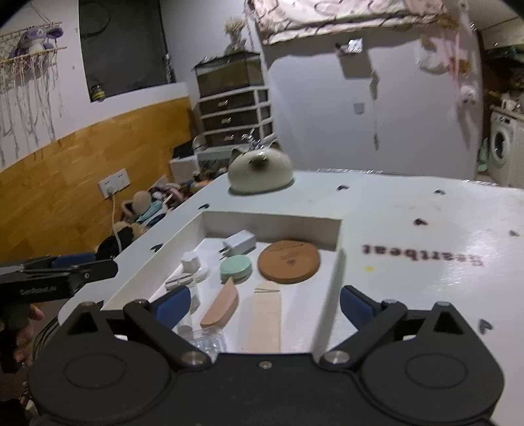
- true width of the cork coaster seen at (x=286, y=262): 10 cm
- closest to lens, the white box seen at (x=310, y=303) or the cork coaster seen at (x=286, y=262): The white box
- point-to-point distance the white box seen at (x=310, y=303)–the cork coaster seen at (x=286, y=262): 8 cm
